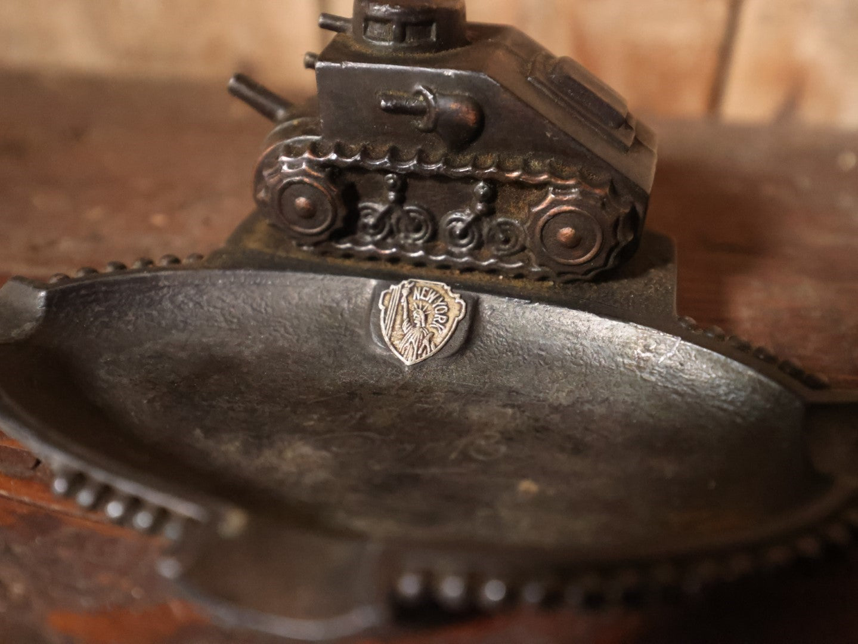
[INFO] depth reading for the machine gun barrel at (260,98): 20.3 cm
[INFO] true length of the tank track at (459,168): 5.9 cm
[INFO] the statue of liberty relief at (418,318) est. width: 1.3 cm
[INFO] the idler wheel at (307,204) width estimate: 1.2 cm
